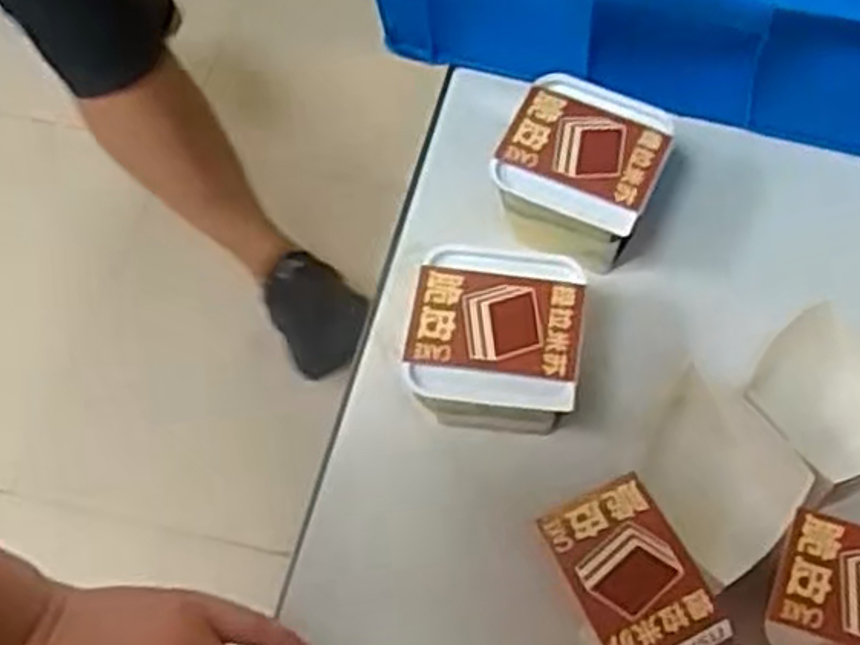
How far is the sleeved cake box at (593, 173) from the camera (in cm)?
64.9
